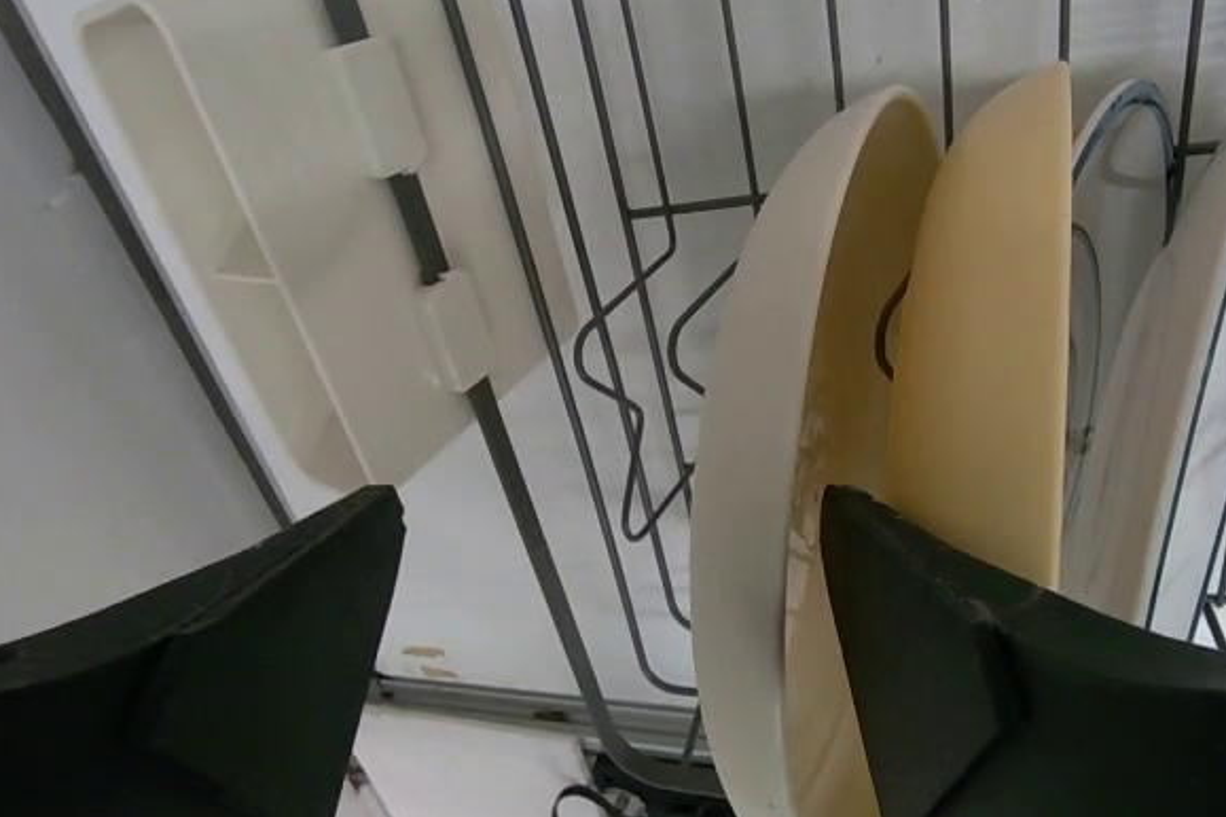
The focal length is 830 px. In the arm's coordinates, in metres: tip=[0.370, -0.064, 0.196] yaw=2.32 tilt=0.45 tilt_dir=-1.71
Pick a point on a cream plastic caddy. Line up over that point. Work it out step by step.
Cream plastic caddy: at (272, 210)
Spot straight below the gripper: (760, 222)
Error right in the image ~ -0.086 m
Error up in the image ~ 0.037 m
Image right, in the arm's axes = (cos(yaw), sin(yaw)) = (cos(2.32), sin(2.32)) = (-0.681, 0.732)
Image up, in the arm's axes = (-sin(yaw), cos(yaw)) = (-0.732, -0.681)
Move = error right * image right + error up * image up = -0.086 * (-0.681, 0.732) + 0.037 * (-0.732, -0.681) = (0.031, -0.088) m
Target = tip + move = (0.370, -0.064) + (0.031, -0.088) = (0.401, -0.152) m
Distance to move = sqrt(0.031**2 + (-0.088)**2) = 0.093 m
Lined up before moving (within 0.02 m)? 0.093 >= 0.02, so no
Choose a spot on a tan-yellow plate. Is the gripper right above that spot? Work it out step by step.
Tan-yellow plate: at (992, 337)
Spot straight below the gripper: (760, 222)
Error right in the image ~ 0.060 m
Error up in the image ~ 0.035 m (measured in the arm's xy plane; from this camera angle, the point appears below the landing spot)
Image right, in the arm's axes = (cos(yaw), sin(yaw)) = (cos(2.32), sin(2.32)) = (-0.681, 0.732)
Image up, in the arm's axes = (-sin(yaw), cos(yaw)) = (-0.732, -0.681)
Move = error right * image right + error up * image up = 0.060 * (-0.681, 0.732) + 0.035 * (-0.732, -0.681) = (-0.066, 0.020) m
Target = tip + move = (0.370, -0.064) + (-0.066, 0.020) = (0.304, -0.044) m
Distance to move = sqrt((-0.066)**2 + 0.020**2) = 0.069 m
Lined up (within 0.02 m)? 0.069 >= 0.02, so no
